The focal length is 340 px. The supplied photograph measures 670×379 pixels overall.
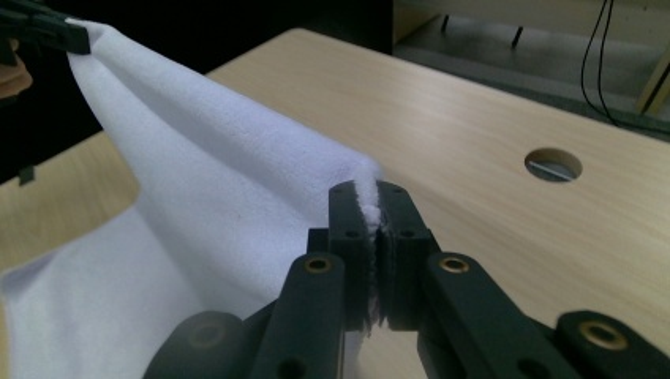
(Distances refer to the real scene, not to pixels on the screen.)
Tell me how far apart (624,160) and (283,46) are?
0.550 m

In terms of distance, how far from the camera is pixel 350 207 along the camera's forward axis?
92mm

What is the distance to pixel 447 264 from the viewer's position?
2.80 inches

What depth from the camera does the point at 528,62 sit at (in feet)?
5.256

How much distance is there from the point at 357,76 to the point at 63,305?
45.5cm

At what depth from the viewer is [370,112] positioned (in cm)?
45.2

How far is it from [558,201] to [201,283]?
0.333 metres

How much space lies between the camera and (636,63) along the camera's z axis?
1415 mm

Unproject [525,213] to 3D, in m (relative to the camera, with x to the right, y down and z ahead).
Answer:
(0.171, 0.022, 0.306)

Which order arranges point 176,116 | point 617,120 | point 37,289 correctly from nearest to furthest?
point 176,116, point 37,289, point 617,120

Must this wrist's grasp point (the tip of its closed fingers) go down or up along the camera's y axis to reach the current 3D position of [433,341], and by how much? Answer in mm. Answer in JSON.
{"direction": "down", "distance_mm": 24}

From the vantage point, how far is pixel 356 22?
1.300 metres

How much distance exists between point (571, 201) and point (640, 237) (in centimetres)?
5.4

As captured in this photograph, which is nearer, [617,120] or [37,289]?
[37,289]

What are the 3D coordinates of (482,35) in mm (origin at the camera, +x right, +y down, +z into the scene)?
(803, -833, 1850)

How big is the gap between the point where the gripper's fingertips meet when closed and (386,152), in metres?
0.291

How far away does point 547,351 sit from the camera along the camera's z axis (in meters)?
0.048

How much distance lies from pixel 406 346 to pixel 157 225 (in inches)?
11.53

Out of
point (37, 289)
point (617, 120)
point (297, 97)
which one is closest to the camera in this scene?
point (37, 289)

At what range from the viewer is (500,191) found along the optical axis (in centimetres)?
32.7

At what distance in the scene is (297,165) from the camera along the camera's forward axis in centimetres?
14.5

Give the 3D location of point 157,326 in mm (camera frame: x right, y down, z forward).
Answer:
(-155, 120, 298)

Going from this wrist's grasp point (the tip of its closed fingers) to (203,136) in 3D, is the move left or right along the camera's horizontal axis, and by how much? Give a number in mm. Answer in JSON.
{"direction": "left", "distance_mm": 90}

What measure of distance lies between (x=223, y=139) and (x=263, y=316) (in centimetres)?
15.1

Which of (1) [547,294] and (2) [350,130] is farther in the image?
(2) [350,130]

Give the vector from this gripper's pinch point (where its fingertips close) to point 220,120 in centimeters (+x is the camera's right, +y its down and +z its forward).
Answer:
(-7.4, -4.6, 8.5)

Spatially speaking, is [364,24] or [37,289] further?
[364,24]
